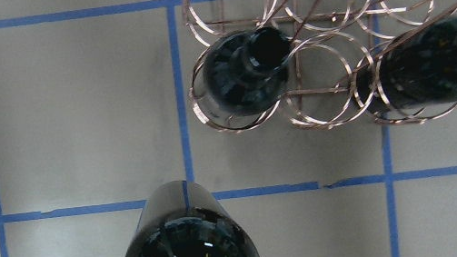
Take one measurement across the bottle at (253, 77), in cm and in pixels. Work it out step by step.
Physical size: about 6.7 cm
Edge pixels: (204, 64), (283, 86)
Apparent size = sqrt((283 - 204)^2 + (86 - 64)^2) = 82 px
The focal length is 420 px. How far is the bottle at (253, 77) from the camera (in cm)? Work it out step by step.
Depth = focal length * physical size / apparent size = 420 * 6.7 / 82 = 34.3 cm
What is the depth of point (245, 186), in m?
0.514
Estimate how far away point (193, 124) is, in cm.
51.1
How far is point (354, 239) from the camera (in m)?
0.515
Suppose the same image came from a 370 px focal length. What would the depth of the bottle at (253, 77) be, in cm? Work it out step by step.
Depth = focal length * physical size / apparent size = 370 * 6.7 / 82 = 30.2 cm
